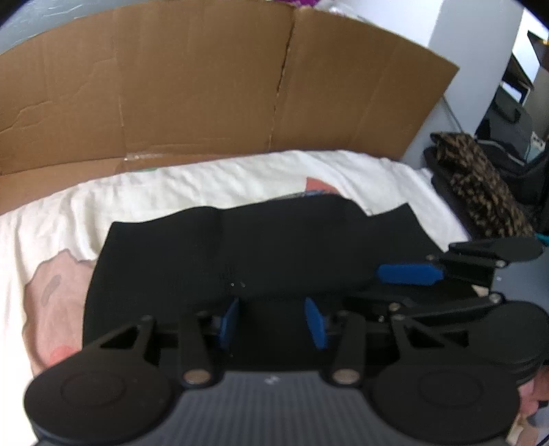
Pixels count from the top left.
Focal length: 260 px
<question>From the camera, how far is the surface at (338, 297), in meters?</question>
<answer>0.173</answer>
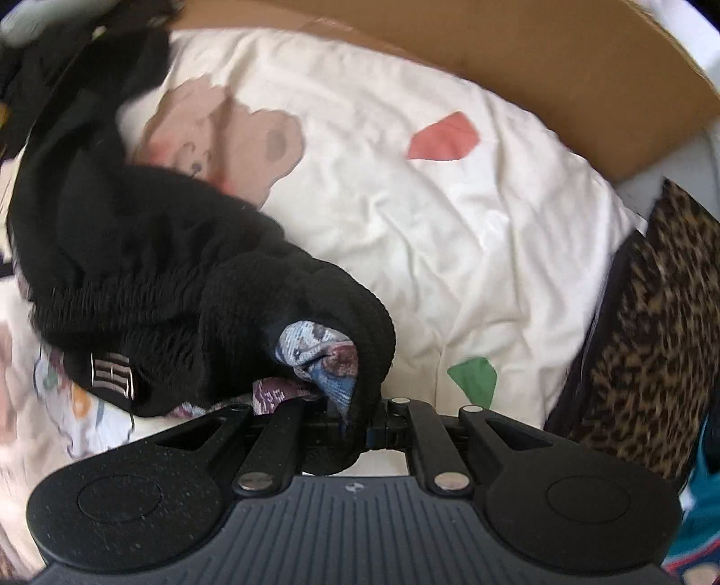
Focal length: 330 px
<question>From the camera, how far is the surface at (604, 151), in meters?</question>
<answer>0.266</answer>
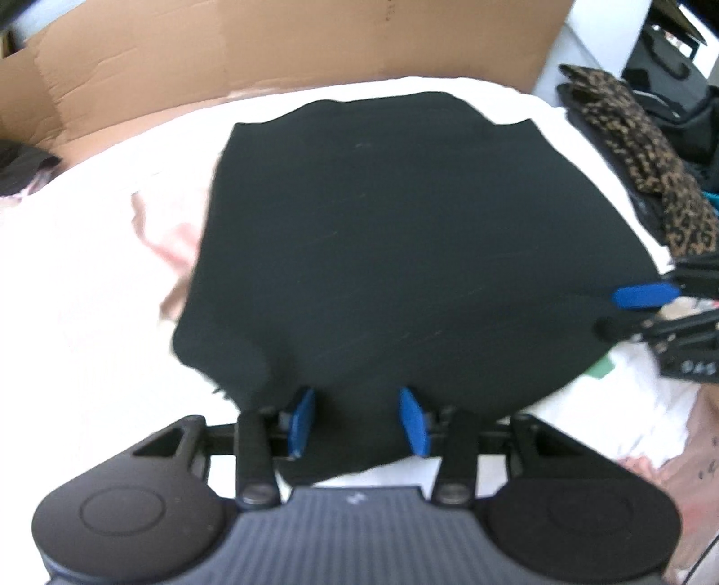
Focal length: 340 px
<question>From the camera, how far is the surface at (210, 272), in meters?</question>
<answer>0.197</answer>
